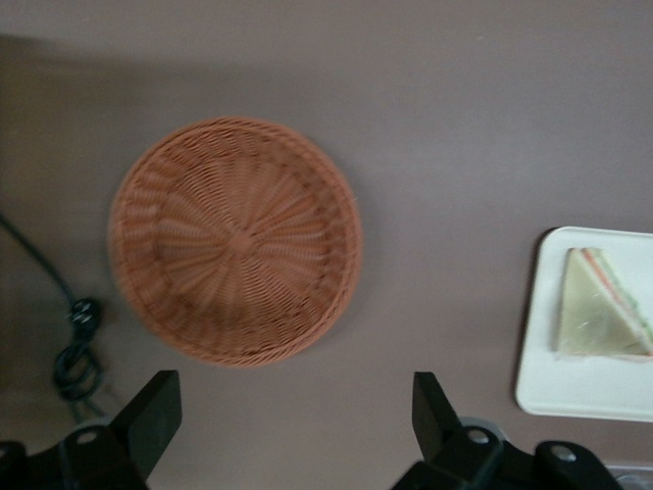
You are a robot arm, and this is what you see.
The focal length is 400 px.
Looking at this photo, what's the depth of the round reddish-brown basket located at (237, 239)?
50.1 centimeters

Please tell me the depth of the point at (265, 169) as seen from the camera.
48.9 centimeters

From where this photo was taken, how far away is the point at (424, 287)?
53.1 centimeters

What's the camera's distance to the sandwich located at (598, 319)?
54.0 centimeters

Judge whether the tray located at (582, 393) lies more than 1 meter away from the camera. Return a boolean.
false

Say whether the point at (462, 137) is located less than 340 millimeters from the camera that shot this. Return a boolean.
false

